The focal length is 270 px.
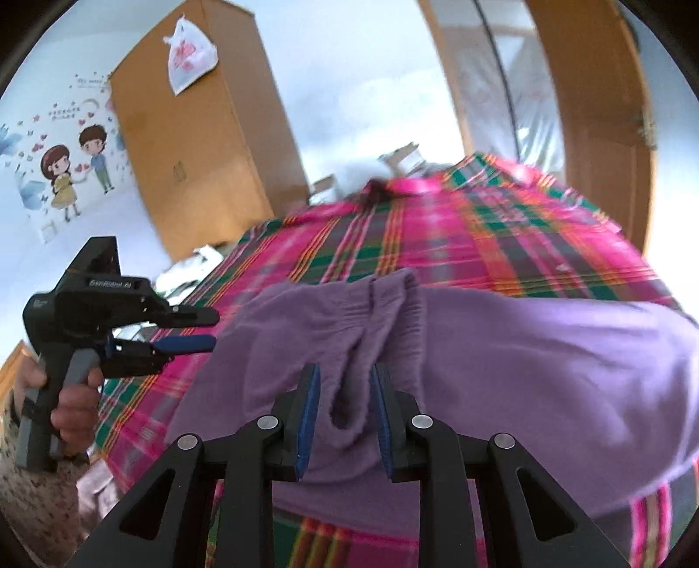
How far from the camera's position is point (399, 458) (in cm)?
6.6

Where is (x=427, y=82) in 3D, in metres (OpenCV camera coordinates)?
(0.428, -1.176, 1.056)

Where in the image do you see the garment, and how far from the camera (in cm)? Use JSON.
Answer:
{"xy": [524, 358], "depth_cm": 14.9}

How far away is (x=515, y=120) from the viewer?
1.227m

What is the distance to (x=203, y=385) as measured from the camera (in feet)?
0.657

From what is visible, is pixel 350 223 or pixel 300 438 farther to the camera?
pixel 350 223

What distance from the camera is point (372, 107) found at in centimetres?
121.6

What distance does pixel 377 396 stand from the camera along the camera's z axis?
96mm

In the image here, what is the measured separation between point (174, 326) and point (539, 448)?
0.260 metres

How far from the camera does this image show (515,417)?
0.122 metres

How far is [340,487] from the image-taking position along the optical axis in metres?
0.123

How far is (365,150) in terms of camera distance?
137.7 centimetres

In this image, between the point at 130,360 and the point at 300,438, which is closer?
the point at 300,438

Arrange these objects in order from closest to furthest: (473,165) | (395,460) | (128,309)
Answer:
(395,460) → (128,309) → (473,165)

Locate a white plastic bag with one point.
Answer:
(188, 57)

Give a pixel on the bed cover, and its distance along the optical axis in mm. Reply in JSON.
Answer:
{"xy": [437, 236], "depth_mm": 366}

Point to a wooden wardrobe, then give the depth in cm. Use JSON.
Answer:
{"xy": [196, 144], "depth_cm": 94.2}

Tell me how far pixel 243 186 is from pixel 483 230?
1.047 meters

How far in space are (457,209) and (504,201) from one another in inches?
4.09

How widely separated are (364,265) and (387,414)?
281mm

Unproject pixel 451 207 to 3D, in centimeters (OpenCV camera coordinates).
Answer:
(19.2, -17.2, 45.2)
